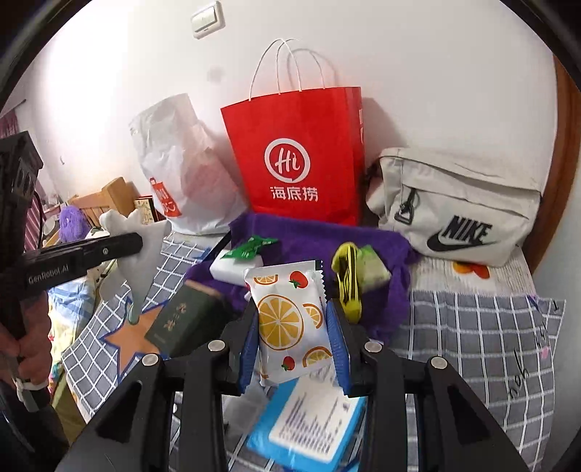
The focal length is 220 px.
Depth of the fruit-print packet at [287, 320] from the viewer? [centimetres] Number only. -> 10.9
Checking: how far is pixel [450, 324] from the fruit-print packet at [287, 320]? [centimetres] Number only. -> 27.9
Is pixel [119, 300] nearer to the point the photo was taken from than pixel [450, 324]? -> Nope
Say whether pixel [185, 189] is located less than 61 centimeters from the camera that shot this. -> Yep
